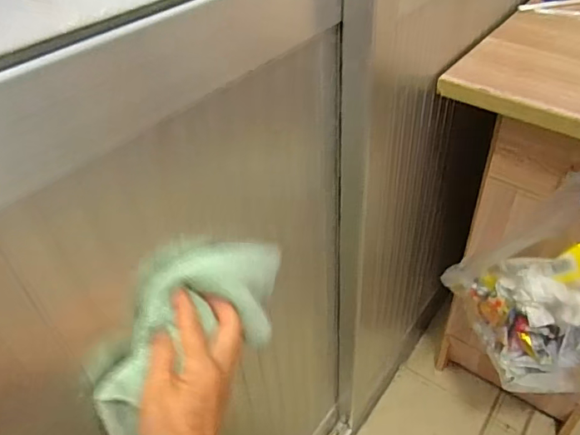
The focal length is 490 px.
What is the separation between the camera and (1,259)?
31.7 centimetres

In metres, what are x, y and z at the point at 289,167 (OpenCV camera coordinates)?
(0.001, -0.052, 0.513)

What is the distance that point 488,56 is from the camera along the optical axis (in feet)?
2.488

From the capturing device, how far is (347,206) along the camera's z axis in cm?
65.4

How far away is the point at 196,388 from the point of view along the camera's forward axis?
1.266 ft

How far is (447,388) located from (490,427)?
112 mm

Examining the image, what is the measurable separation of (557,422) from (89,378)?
96.2 cm

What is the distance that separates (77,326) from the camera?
37.7cm

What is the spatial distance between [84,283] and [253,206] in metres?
0.176

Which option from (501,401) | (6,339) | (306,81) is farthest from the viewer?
(501,401)

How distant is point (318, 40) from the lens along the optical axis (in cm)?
46.2

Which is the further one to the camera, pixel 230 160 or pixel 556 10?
pixel 556 10

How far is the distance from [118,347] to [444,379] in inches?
32.90

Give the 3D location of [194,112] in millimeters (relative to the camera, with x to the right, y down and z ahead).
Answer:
(-71, -80, 382)

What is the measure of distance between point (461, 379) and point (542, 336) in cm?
40.1

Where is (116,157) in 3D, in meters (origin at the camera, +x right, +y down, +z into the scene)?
(-0.118, -0.042, 0.355)

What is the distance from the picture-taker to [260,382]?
0.650 meters

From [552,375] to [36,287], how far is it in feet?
2.308

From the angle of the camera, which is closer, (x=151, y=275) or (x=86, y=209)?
(x=86, y=209)

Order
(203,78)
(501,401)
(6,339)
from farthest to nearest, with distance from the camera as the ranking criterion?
(501,401), (203,78), (6,339)

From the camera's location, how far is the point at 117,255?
0.384m

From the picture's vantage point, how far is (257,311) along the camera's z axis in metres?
0.464

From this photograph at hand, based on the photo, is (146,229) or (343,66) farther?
(343,66)
